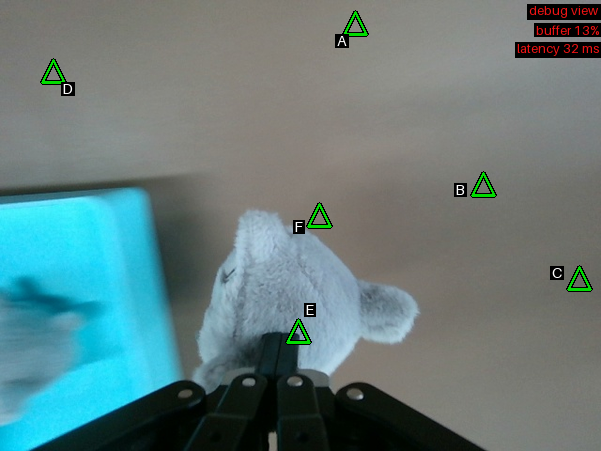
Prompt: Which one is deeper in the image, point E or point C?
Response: Point C

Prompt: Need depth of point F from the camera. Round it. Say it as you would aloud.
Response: Thirty-seven centimetres

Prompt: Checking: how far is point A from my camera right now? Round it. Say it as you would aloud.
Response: Thirty-three centimetres

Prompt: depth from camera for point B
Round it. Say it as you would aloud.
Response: Thirty-eight centimetres

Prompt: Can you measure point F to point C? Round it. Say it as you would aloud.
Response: Thirty-two centimetres

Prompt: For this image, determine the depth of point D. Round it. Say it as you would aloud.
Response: Thirty-two centimetres

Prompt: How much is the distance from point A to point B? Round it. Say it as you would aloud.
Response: Twenty-one centimetres

